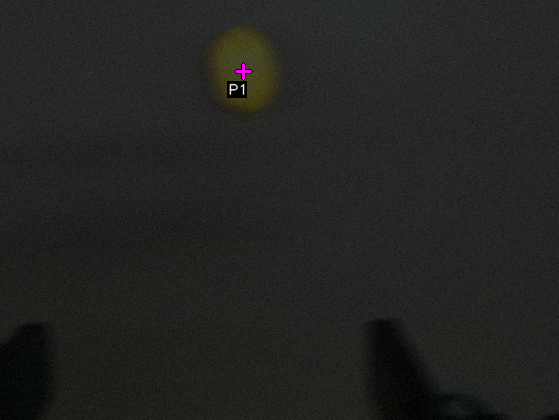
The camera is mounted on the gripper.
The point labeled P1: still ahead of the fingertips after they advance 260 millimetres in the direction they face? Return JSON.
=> {"estimate": true}
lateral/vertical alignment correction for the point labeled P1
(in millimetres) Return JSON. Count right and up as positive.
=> {"right_mm": 11, "up_mm": 76}
